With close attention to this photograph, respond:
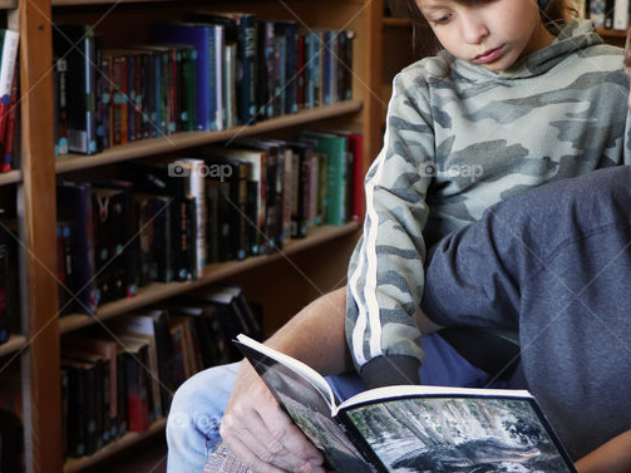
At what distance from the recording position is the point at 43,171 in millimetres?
2391

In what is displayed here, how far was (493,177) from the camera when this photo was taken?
1667 millimetres

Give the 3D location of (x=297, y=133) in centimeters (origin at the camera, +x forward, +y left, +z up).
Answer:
(345, 5, 32)

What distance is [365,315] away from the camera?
1.44 m

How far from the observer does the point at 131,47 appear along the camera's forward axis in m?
2.88

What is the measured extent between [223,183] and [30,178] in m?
0.71

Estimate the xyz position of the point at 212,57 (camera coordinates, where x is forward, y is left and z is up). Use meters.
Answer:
(2.92, 0.27, 0.47)

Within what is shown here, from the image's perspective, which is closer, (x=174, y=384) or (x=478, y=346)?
(x=478, y=346)

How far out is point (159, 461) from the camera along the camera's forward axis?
286cm

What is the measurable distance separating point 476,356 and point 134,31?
169 centimetres

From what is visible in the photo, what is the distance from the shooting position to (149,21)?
9.75 ft

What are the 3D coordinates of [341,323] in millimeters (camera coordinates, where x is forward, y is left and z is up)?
(1554, -37, -120)

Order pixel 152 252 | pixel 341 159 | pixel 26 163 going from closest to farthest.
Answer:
pixel 26 163 < pixel 152 252 < pixel 341 159

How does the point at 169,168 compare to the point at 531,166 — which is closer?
the point at 531,166

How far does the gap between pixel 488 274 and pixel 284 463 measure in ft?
1.16

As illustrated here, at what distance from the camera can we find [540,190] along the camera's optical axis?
1457mm

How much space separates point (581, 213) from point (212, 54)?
1690 millimetres

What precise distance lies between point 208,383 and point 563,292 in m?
0.52

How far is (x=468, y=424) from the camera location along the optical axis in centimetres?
101

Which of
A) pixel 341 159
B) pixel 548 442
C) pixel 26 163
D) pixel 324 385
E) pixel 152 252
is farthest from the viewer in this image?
pixel 341 159

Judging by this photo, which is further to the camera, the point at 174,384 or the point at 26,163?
the point at 174,384

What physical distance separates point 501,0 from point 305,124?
190 cm

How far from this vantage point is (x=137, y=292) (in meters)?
2.78
